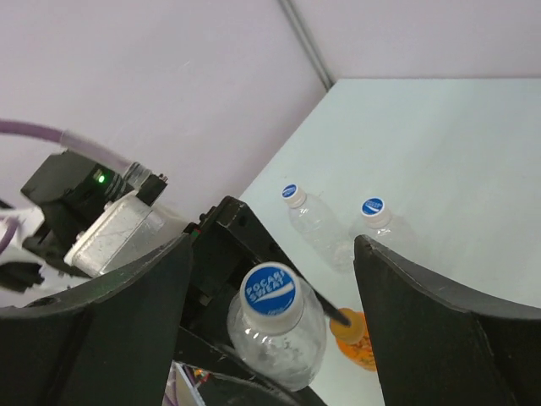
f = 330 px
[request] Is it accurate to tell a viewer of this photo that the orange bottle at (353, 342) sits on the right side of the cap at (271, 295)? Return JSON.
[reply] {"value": "yes"}
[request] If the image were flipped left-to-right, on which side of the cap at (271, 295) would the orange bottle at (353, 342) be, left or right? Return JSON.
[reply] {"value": "left"}
